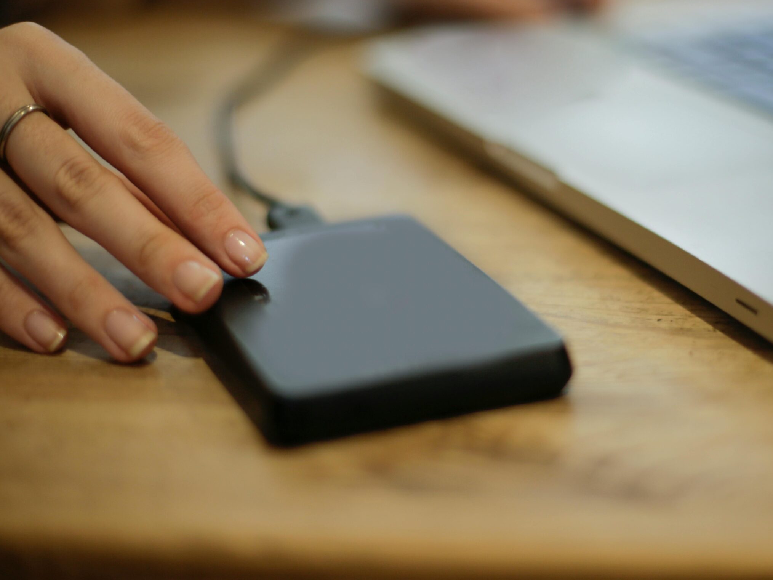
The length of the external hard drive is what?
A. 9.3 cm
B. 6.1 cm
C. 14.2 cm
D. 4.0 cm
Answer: A
